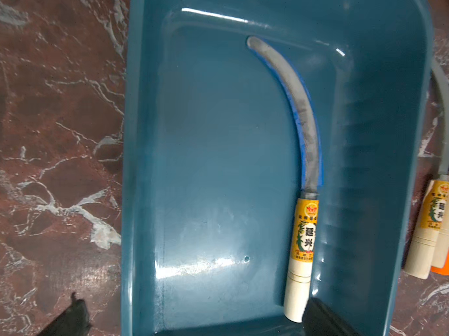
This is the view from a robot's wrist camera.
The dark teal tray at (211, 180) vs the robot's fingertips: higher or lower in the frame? In the frame, the dark teal tray at (211, 180) appears higher than the robot's fingertips.
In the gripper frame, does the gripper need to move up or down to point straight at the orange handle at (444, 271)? It's down.
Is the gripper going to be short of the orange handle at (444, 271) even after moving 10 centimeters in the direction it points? Yep.
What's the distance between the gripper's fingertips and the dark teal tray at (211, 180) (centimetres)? The gap is 13.5 centimeters.
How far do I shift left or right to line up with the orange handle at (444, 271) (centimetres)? It comes to 35.6 centimeters right.
